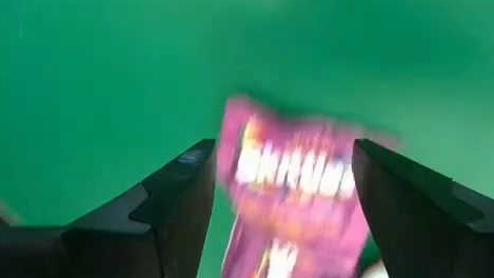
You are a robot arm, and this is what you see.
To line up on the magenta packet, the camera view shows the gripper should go down.
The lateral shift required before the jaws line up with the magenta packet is 1.1 cm to the right.
